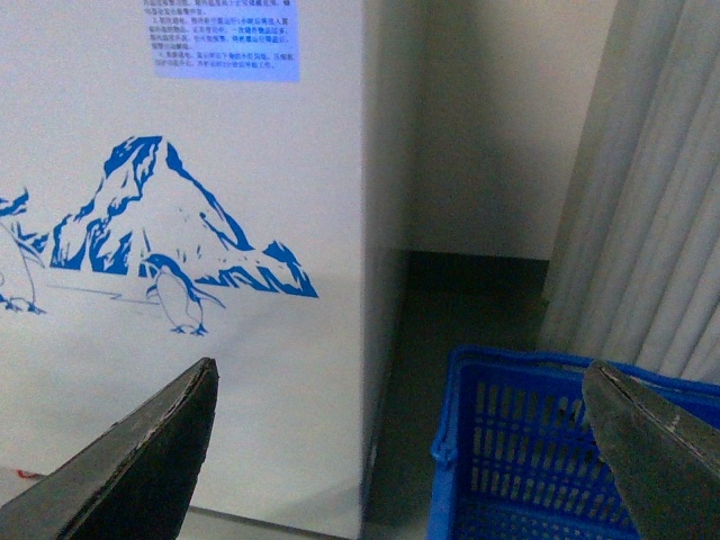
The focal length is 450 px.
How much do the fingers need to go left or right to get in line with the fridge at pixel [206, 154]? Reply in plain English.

Maybe 0.110 m left.

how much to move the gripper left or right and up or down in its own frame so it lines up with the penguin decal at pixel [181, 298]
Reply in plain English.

To line the gripper up with the penguin decal at pixel [181, 298] in its own frame, it should move 0.150 m left and 0.124 m down.

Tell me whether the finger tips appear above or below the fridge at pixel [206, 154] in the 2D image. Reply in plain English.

The finger tips appear below the fridge at pixel [206, 154] in the 2D image.

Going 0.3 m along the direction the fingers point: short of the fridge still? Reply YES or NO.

NO

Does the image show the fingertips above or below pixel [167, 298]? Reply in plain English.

In the image, the fingertips are below pixel [167, 298].

